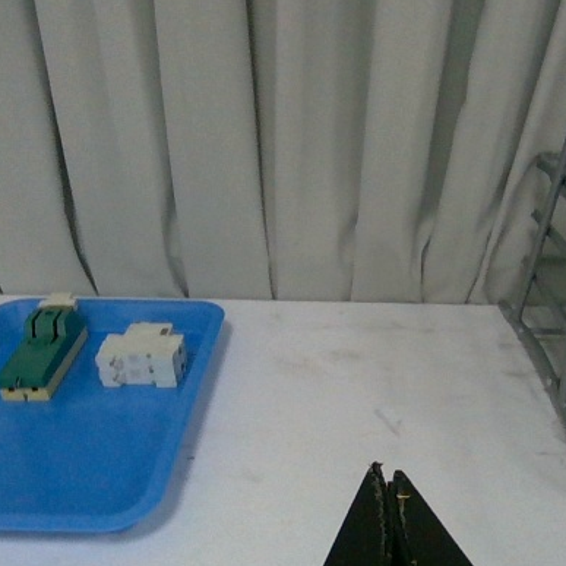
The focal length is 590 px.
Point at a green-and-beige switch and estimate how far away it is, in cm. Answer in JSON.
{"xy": [43, 351], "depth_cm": 56.8}
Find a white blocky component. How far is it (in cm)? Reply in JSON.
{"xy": [142, 357], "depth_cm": 55.2}
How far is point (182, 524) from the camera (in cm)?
42.7
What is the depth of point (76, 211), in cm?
64.6
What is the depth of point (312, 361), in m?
0.61
